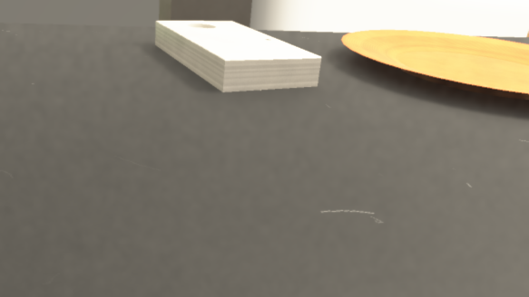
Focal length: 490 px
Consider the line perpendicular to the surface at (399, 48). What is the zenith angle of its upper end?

About 17°

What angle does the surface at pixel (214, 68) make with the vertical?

About 0°

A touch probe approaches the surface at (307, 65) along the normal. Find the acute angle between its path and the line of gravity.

About 90°

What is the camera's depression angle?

About 23°

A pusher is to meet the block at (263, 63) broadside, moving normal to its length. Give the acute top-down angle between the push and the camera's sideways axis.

About 32°

